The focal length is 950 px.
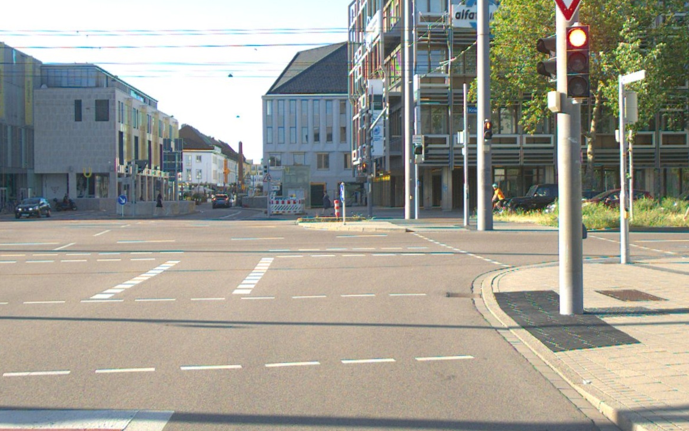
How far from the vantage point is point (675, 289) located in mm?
13427

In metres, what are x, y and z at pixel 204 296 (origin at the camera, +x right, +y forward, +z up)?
(-1.92, 13.07, -1.06)

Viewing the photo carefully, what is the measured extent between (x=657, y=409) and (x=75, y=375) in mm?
4472

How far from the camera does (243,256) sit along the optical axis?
2050 cm

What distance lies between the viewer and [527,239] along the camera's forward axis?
83.4ft

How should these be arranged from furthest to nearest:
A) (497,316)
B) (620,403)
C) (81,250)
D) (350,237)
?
(350,237)
(81,250)
(497,316)
(620,403)

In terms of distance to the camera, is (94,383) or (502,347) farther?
(502,347)

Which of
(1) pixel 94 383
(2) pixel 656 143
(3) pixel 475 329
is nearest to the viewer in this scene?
(1) pixel 94 383

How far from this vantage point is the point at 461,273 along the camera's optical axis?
1640 centimetres

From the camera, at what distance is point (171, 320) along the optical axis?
10.7m

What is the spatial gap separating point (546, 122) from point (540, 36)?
11257 mm

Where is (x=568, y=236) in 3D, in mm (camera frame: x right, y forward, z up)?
(6255, 26293, -573)

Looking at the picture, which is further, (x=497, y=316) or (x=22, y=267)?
(x=22, y=267)

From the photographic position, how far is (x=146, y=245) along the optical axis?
24484 millimetres

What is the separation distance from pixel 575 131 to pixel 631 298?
55.5m

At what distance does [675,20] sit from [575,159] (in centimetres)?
1231

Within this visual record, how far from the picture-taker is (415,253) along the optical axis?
21.2 m

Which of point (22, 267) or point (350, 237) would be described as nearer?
point (22, 267)

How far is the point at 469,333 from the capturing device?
9.91m

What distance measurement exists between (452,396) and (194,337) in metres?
3.52

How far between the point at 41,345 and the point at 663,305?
7.39 meters

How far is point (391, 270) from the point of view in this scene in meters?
17.0

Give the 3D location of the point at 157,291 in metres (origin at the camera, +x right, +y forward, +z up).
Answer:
(-2.68, 13.69, -1.04)
